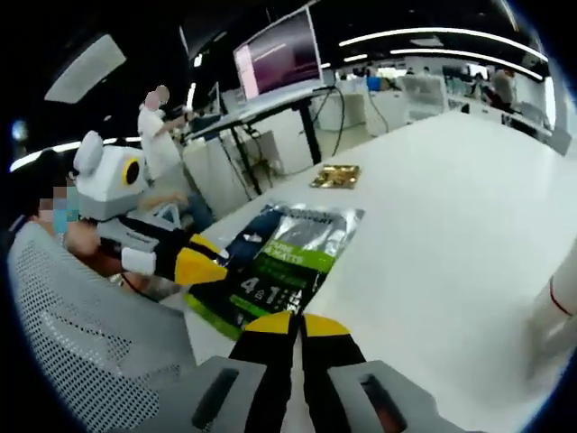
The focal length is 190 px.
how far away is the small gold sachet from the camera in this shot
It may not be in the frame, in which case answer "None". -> 26.2 cm.
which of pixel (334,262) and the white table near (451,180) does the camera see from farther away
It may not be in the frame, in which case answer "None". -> The white table near (451,180).
